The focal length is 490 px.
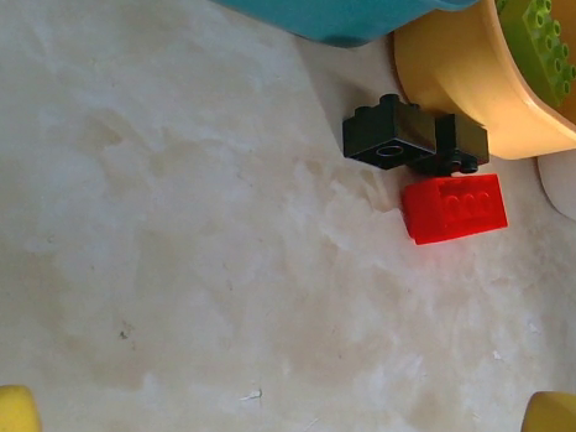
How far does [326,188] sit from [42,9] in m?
0.132

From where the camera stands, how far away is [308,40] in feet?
0.783

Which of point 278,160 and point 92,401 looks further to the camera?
point 278,160

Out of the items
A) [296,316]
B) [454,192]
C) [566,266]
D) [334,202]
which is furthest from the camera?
[566,266]

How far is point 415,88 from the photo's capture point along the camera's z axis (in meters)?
0.266

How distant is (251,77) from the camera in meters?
0.212

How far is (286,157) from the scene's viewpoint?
0.215m

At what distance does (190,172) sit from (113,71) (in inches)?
1.75

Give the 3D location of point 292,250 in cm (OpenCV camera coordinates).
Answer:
(0.2, 1.5, 20.8)

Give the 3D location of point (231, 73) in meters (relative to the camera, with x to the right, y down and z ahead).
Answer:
(-0.024, -0.059, 0.205)

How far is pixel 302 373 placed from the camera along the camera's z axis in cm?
19.9

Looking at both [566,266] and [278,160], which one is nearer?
[278,160]

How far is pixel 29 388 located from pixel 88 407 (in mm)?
19

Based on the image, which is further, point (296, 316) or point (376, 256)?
point (376, 256)

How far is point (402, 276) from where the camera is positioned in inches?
9.87

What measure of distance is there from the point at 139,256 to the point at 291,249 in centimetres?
6.8

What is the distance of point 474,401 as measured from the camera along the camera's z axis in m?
0.271

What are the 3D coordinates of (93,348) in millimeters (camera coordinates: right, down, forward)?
(-61, 42, 149)

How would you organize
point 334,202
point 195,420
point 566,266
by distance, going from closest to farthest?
point 195,420
point 334,202
point 566,266

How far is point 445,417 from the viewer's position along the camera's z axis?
9.95 inches

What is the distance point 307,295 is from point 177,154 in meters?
0.080

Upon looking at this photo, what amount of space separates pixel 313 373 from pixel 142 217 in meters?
0.096

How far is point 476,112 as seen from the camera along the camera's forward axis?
0.841 ft
